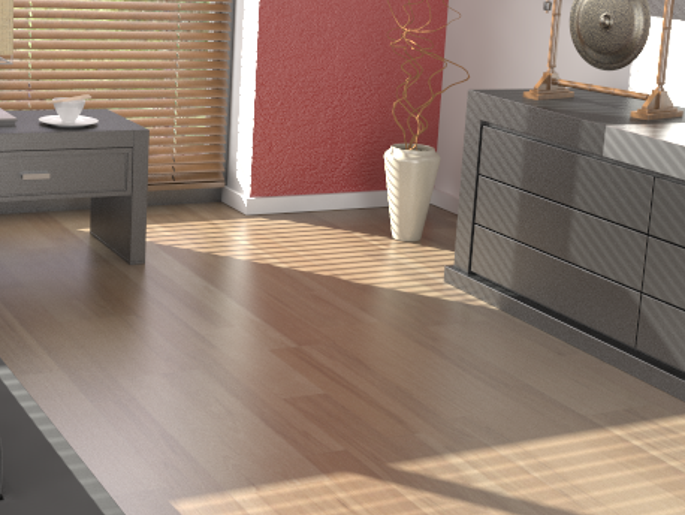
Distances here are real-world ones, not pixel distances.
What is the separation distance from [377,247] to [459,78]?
889 mm

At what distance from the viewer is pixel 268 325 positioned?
361 cm

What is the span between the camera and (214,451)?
9.12 feet

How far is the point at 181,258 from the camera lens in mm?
4223

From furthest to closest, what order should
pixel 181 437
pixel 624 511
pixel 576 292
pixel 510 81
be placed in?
pixel 510 81 → pixel 576 292 → pixel 181 437 → pixel 624 511

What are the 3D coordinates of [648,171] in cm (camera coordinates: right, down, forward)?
(77, -22, 334)

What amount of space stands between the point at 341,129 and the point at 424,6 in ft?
1.86

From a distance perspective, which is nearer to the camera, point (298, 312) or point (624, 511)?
point (624, 511)

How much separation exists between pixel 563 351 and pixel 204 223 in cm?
161

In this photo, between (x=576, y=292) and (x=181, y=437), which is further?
(x=576, y=292)

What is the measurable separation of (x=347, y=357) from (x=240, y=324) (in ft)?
1.20

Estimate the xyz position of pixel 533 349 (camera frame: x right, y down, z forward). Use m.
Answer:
(0.51, 0.24, 3.55)

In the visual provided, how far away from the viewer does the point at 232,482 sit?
2637 mm

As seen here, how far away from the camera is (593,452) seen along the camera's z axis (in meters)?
2.89

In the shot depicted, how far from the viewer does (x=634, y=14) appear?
3.66 metres

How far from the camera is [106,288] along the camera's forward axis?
3859 millimetres

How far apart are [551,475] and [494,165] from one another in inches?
52.7

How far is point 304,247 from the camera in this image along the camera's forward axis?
175 inches

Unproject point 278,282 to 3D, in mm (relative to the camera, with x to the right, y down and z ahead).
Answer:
(-193, 74, 4030)

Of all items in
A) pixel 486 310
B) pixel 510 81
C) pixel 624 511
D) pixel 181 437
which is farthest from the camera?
pixel 510 81

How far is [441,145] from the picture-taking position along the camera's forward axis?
5.17m

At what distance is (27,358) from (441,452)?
1.07m

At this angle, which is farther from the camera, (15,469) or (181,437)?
(181,437)
